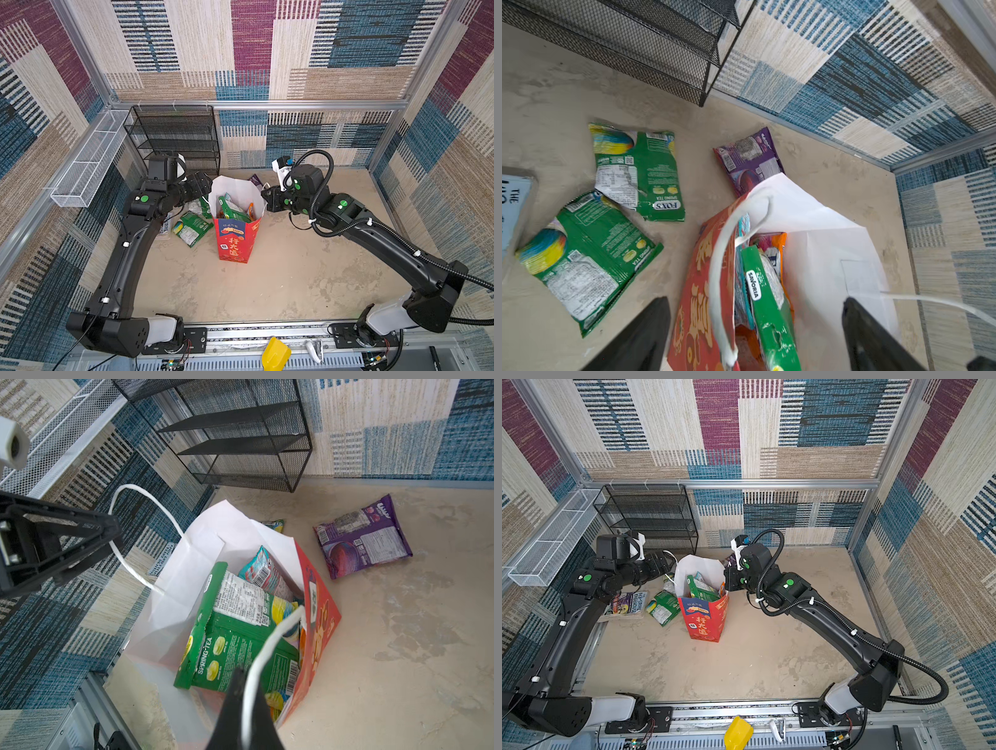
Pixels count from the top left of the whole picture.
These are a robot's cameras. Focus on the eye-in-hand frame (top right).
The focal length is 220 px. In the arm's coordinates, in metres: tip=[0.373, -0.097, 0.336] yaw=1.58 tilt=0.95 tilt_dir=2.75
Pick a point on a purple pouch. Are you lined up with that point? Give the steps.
Purple pouch: pixel (748, 158)
Where the gripper would land if lowered vertically: (657, 288)
Error right in the image ~ 0.144 m
Error up in the image ~ 0.243 m
Image right, in the arm's axes = (cos(yaw), sin(yaw)) = (cos(1.58), sin(1.58)) = (-0.009, 1.000)
Image up, in the arm's axes = (-sin(yaw), cos(yaw)) = (-1.000, -0.009)
Move = error right * image right + error up * image up = 0.144 * (-0.009, 1.000) + 0.243 * (-1.000, -0.009) = (-0.244, 0.142) m
Target = tip + move = (0.373, -0.097) + (-0.244, 0.142) = (0.129, 0.045) m
Length of the move = sqrt((-0.244)**2 + 0.142**2) = 0.282 m
Lined up (within 0.02 m)? 0.282 >= 0.02, so no
